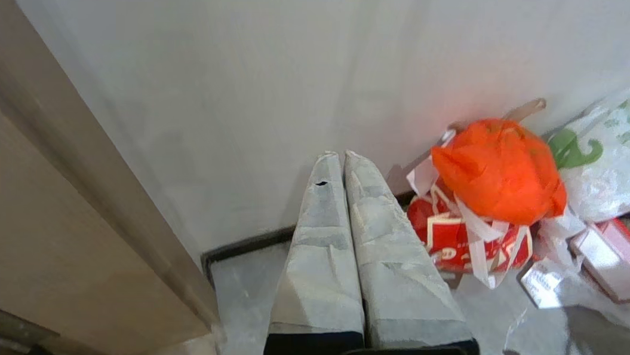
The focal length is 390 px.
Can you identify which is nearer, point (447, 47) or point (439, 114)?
point (447, 47)

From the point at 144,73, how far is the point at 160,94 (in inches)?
1.34

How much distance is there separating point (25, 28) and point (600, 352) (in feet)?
3.299

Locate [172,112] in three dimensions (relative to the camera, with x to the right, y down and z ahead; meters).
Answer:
(-0.190, -0.087, 0.516)

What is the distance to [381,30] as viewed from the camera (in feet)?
1.711

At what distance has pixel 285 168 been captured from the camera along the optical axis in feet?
2.282

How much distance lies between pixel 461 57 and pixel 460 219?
0.872 ft

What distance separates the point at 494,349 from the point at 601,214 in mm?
339

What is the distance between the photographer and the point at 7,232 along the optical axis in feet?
1.193

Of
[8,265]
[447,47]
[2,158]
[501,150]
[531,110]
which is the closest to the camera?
[2,158]

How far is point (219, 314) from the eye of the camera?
797 millimetres

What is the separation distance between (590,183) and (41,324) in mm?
957

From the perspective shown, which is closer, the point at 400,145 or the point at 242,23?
the point at 242,23

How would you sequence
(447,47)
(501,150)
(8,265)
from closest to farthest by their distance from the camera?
(8,265)
(447,47)
(501,150)

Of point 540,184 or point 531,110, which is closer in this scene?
point 540,184

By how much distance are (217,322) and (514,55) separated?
0.729 m

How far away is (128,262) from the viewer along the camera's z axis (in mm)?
470

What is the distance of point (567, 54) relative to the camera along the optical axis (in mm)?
695

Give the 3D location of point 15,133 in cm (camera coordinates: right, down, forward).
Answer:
(-22.7, -3.3, 28.8)

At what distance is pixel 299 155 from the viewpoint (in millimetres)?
680

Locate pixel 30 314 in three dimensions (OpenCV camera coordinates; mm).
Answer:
(-379, 181, 503)

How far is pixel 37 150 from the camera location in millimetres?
306

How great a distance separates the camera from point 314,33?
19.39 inches
